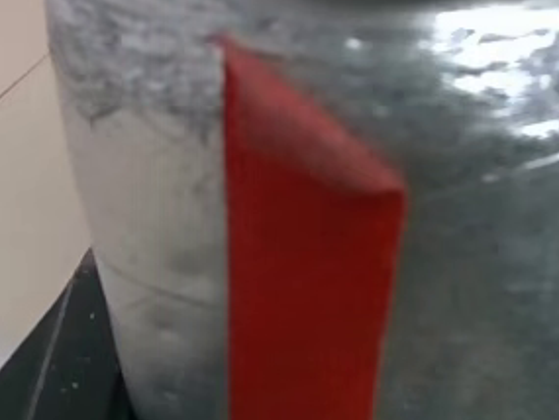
> Guess how far the spot at pixel (520,401) is from the lens. In meters, please. Round it.
0.06 m
> I'm wondering how far the spot at pixel (365,165) is from the spot at pixel (152,293). In meters, please. Round it.
0.02 m
> I need to know if the spot at pixel (34,409) is closer than 0.045 m to the camera. Yes or no?
No
> Find the distance between the spot at pixel (181,238) and the spot at pixel (65,30). In meters, please. Round it.
0.02 m
> How far into the scene is the spot at pixel (316,128), counting from the camera, in meters? Round it.
0.06 m
> I'd like the distance from the camera to the spot at pixel (181,238). In meters, please. Round it.
0.06 m
> What's the depth of the spot at pixel (365,165) in this frame, in meters? Round it.
0.06 m
